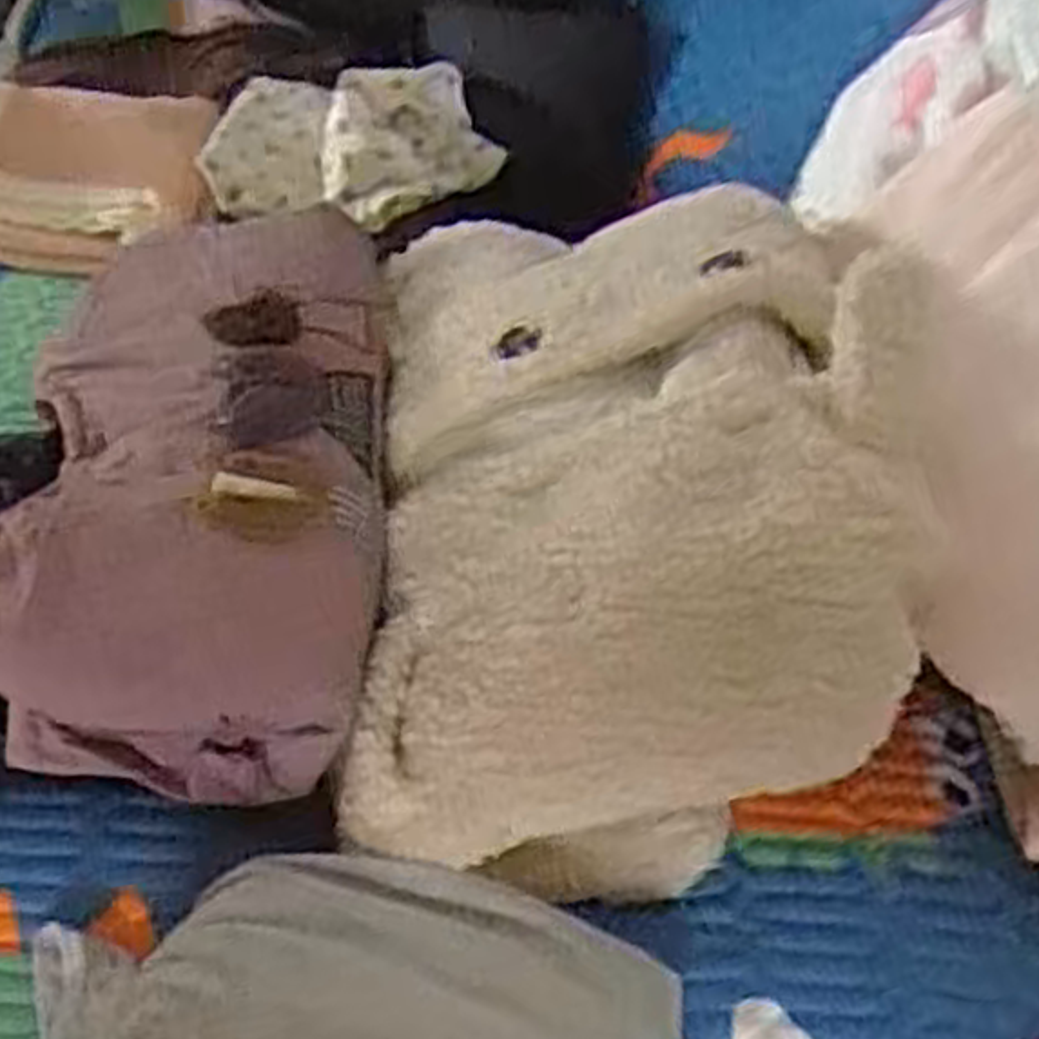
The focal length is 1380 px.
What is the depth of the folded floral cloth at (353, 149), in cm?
104.2
